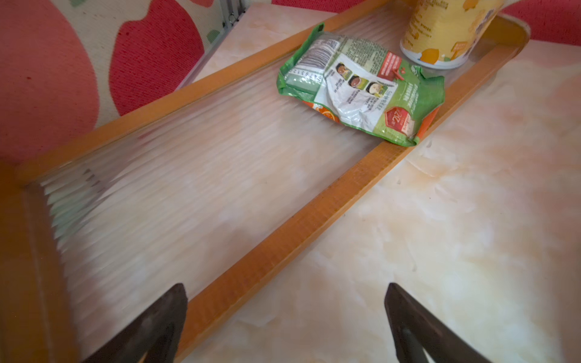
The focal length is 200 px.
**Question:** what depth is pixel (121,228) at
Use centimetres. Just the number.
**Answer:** 15.3

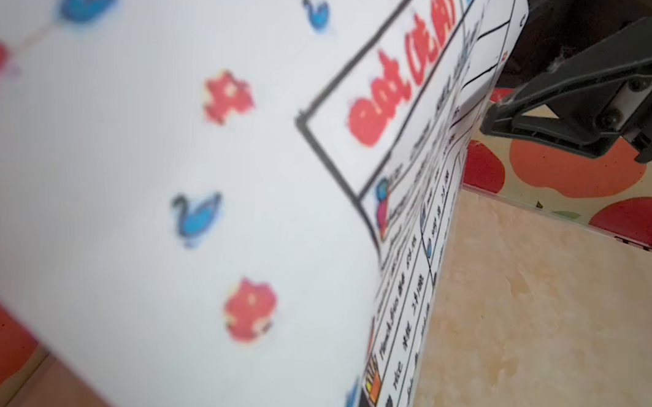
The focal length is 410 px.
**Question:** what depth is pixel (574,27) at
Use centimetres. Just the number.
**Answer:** 20.6

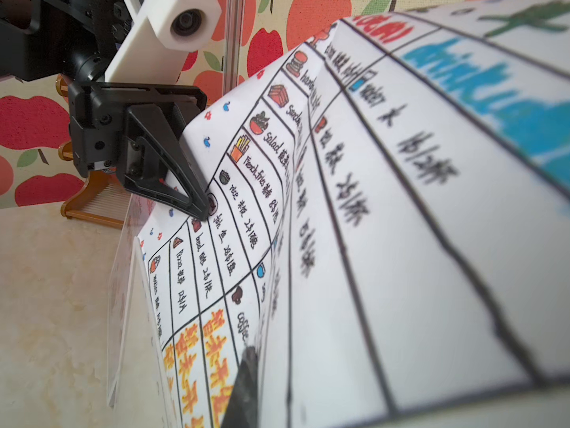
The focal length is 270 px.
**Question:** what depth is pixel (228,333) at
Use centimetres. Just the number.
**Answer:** 14.3

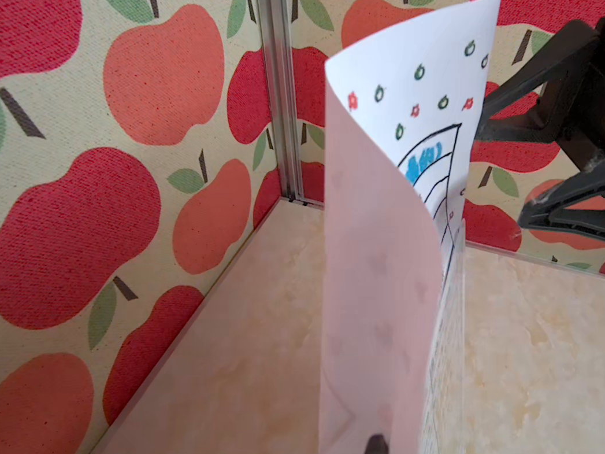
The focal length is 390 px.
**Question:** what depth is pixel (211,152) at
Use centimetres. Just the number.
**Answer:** 58.7

